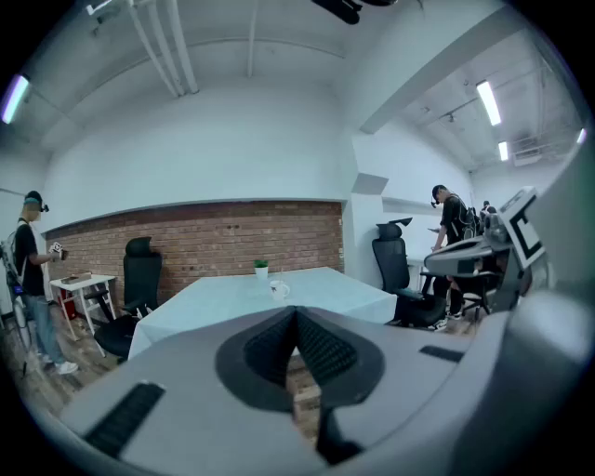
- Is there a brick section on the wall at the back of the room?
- Yes, the lower part of the back wall is brick.
- distance from camera to the small potted plant at 260,267?
- 1.07 metres.
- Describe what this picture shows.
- A wide-angle view past a grey gripper shows a bright room with a pale table holding a small plant and a white cup, black office chairs, a partly brick wall, and people standing at the left and right.
- Can you tell how far point 322,259 is from the camera?
- 1.40 metres.
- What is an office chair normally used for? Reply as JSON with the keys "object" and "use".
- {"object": "office chair", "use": "sitting on, usually while working at a desk or table"}
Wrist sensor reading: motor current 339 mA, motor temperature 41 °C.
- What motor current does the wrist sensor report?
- 339 mA
